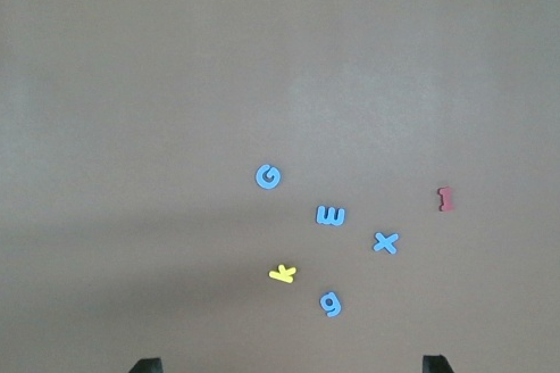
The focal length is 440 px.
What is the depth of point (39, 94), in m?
0.557
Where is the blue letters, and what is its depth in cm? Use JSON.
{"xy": [329, 217], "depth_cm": 59.8}
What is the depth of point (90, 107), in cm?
56.3
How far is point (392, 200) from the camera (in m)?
0.602
